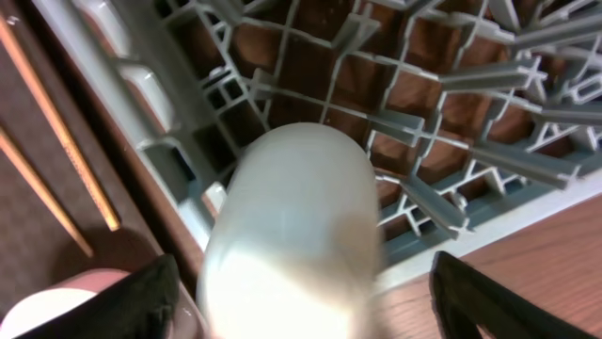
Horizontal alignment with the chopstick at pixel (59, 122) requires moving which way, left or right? Left.
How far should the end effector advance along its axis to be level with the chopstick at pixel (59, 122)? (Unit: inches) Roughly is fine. 6 inches.
